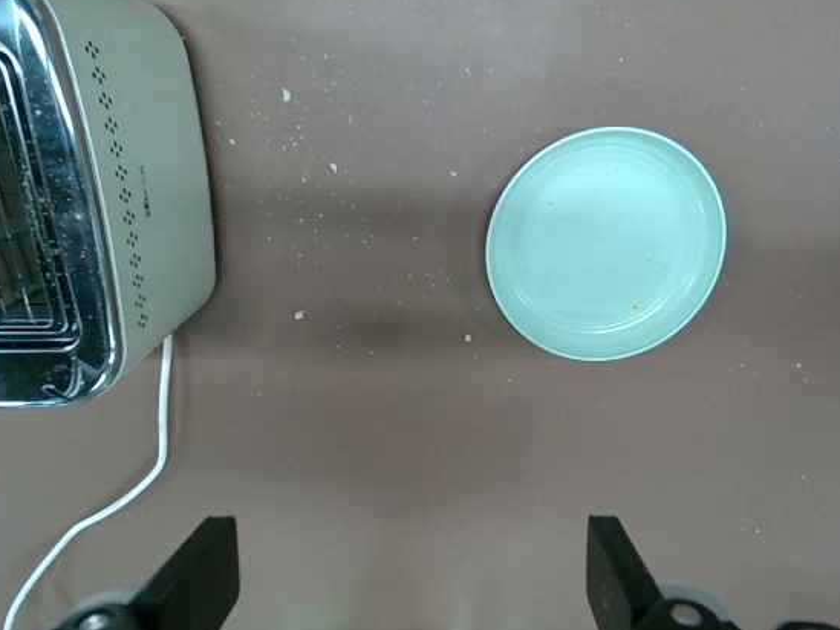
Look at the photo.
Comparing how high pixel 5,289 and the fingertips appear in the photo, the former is higher.
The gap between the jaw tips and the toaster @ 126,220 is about 0.279 meters.
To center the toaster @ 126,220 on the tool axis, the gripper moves 0.181 meters to the left and 0.095 meters up.
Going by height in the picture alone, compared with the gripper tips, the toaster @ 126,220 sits higher.
